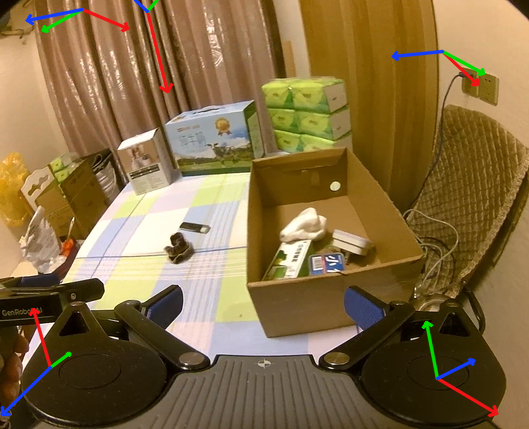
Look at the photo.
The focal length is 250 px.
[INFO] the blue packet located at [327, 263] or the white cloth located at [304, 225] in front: blue packet
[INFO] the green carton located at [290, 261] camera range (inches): 15.2
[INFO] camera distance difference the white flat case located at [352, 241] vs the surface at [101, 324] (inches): 12.4
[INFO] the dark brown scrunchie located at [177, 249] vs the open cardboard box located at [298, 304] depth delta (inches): 8.4
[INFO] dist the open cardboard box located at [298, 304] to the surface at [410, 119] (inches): 33.0
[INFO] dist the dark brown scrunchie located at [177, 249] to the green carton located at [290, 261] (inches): 9.7
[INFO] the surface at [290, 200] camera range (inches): 22.6
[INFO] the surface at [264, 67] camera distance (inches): 51.0
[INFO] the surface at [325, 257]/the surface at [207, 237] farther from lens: surface at [207, 237]
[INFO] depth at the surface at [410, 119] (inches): 29.0
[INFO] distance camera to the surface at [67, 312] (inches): 2.5
